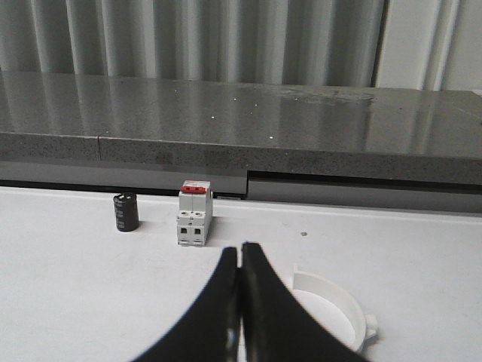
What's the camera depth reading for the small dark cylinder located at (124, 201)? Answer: The small dark cylinder located at (124, 201) sits about 48.8 cm away.
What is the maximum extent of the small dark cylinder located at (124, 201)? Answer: Roughly 5.2 cm.
